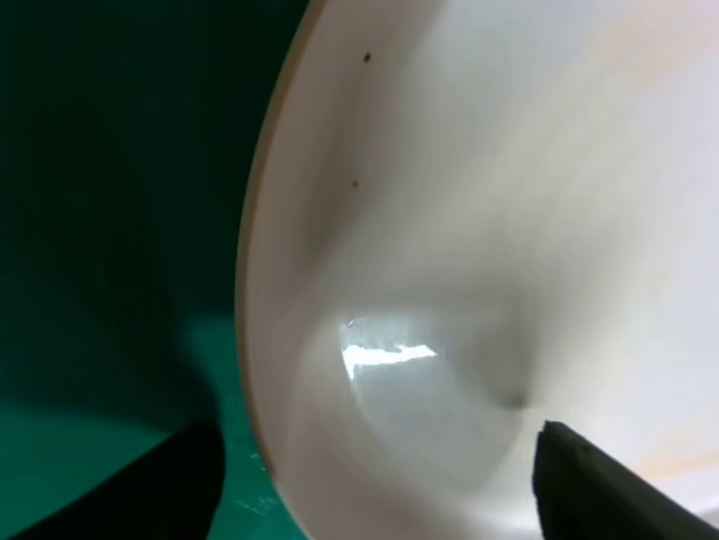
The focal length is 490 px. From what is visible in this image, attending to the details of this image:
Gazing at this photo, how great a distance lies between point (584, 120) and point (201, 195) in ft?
0.213

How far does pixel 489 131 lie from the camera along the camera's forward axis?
0.254 feet

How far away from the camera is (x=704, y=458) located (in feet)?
0.396

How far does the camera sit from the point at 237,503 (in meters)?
0.110

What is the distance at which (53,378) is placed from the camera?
9.2cm

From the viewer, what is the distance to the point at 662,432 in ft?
0.376

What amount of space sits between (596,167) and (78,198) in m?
0.087

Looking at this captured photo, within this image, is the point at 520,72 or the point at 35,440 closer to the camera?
the point at 520,72

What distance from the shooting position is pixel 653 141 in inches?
3.32

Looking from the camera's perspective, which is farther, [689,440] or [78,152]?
[689,440]

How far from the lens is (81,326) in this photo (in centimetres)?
8.8

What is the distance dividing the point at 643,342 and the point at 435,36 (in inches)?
3.07

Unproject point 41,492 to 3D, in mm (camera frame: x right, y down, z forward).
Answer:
(-66, 47, 103)

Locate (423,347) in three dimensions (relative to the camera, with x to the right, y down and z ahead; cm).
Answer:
(1.2, 1.5, 9.2)

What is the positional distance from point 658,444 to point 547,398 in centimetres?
3.8

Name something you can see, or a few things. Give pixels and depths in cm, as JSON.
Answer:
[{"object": "tray", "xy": [528, 225], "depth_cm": 8.7}, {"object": "plate", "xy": [574, 195], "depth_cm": 8.6}]

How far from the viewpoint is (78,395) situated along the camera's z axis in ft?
0.308
